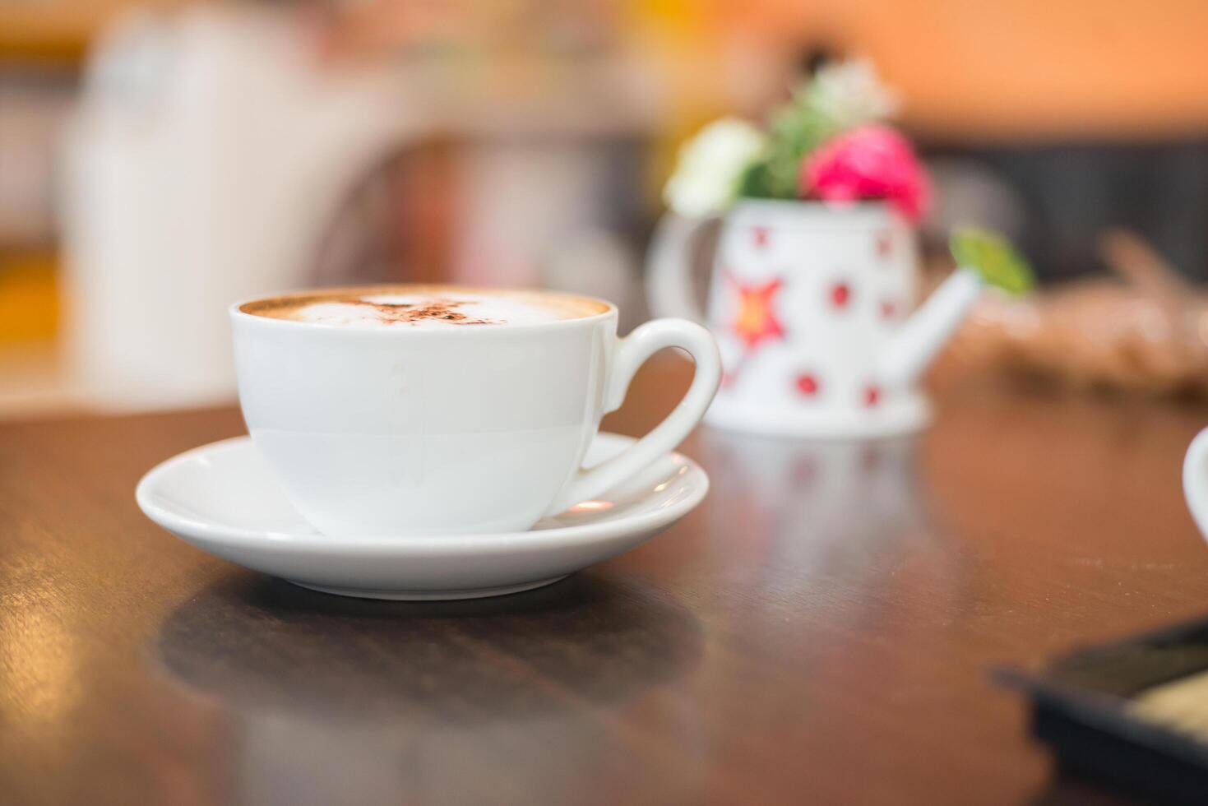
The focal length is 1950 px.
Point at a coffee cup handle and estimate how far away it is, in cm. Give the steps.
Pixel: (669, 425)
Endpoints: (556, 512), (701, 326)
Size in pixels = sqrt((701 - 556)^2 + (512 - 326)^2) = 236 px
Real size: about 6.3 cm
Distance from the camera = focal length * real size / size in pixels = 1950 * 6.3 / 236 = 52.1 cm
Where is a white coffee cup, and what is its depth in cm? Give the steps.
Pixel: (451, 416)
Endpoints: (247, 427), (711, 398)
Size in pixels = sqrt((711 - 247)^2 + (427 - 398)^2) = 465 px
Real size: about 11.6 cm
Distance from the camera = focal length * real size / size in pixels = 1950 * 11.6 / 465 = 48.6 cm
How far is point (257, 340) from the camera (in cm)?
48.7
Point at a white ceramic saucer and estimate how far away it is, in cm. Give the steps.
Pixel: (411, 564)
Endpoints: (141, 507), (682, 516)
Size in pixels = sqrt((682 - 141)^2 + (516 - 507)^2) = 541 px
Real size: about 13.1 cm
Distance from the camera = focal length * real size / size in pixels = 1950 * 13.1 / 541 = 47.2 cm
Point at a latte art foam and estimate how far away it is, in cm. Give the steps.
Pixel: (424, 308)
Endpoints: (239, 308), (605, 308)
Size in pixels = 605 - 239 = 366 px
Real size: about 9.6 cm
Distance from the camera = focal length * real size / size in pixels = 1950 * 9.6 / 366 = 51.1 cm
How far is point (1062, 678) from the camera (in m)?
0.385
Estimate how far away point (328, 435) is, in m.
0.482
